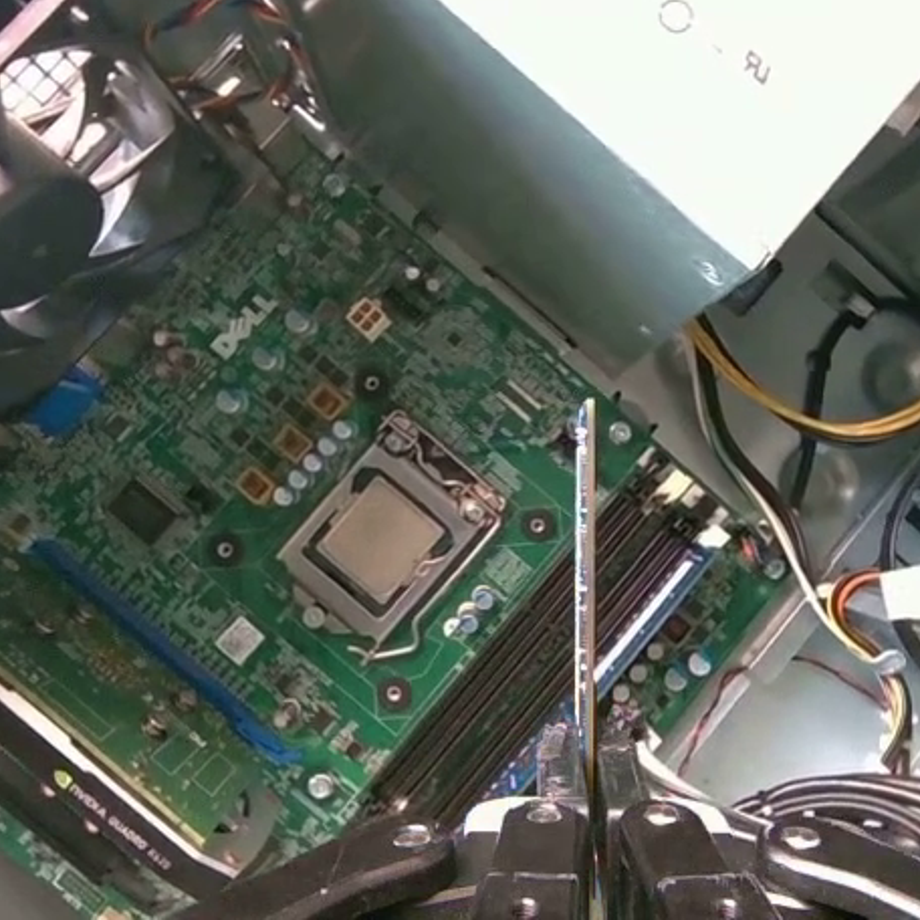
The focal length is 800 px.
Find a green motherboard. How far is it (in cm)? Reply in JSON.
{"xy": [323, 404], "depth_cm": 27.0}
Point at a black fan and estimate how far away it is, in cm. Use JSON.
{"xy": [41, 214], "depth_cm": 16.9}
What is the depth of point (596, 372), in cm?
29.1
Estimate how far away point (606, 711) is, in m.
0.267
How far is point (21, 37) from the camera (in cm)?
13.2
